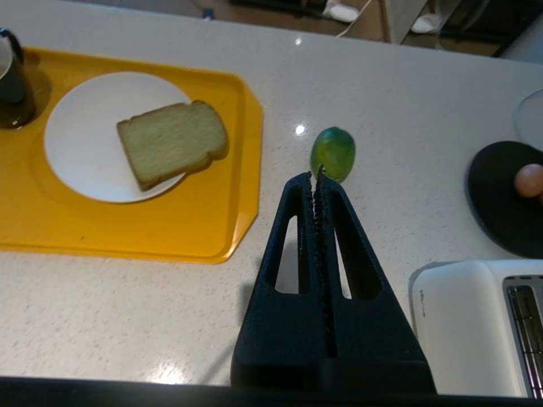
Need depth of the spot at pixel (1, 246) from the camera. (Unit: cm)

43.2 cm

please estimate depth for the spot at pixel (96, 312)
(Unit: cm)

43.3 cm

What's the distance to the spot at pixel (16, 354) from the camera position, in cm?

40.6 cm

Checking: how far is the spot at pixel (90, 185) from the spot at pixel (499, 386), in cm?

50.4 cm

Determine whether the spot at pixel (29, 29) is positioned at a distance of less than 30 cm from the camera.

no

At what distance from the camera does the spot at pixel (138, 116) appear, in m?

0.498 m

